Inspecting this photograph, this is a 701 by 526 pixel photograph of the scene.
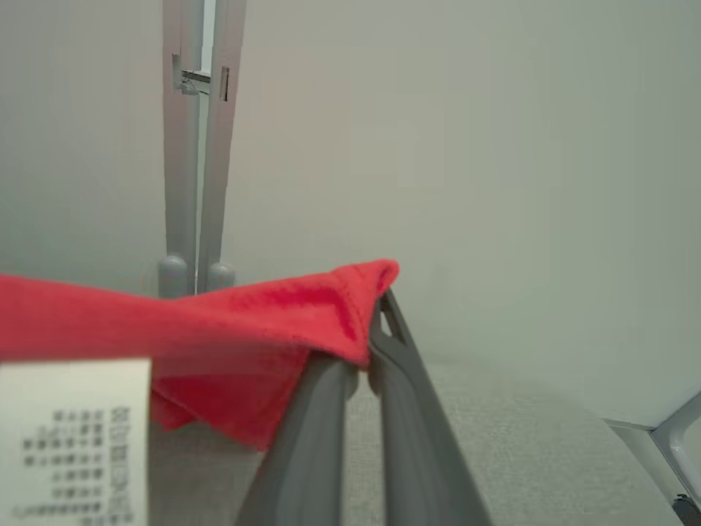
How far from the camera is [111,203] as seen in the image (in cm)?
47.4

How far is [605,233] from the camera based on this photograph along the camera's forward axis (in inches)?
20.21

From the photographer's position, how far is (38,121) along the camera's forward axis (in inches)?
16.05

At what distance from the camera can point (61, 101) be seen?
39.9cm

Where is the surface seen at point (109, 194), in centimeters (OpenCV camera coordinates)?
(-31.6, -8.9, 46.6)

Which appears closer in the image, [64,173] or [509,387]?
[509,387]

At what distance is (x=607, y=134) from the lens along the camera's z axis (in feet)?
1.411

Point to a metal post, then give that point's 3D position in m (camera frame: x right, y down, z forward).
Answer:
(182, 156), at (-0.210, -0.133, 0.450)

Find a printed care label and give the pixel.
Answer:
(70, 438)

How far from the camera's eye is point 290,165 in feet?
1.519

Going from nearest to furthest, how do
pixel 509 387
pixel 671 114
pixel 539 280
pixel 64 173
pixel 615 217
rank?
pixel 509 387, pixel 671 114, pixel 64 173, pixel 615 217, pixel 539 280

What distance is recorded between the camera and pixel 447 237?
1.723 ft

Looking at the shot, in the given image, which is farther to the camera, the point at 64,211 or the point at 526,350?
the point at 526,350

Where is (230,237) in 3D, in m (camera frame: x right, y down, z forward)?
(-0.173, -0.036, 0.522)

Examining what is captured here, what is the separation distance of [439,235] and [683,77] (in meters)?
0.326

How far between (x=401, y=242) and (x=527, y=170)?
189mm

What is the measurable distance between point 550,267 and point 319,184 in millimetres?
372

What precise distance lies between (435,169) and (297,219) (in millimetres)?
198

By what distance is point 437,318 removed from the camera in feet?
2.005

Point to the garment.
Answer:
(101, 321)
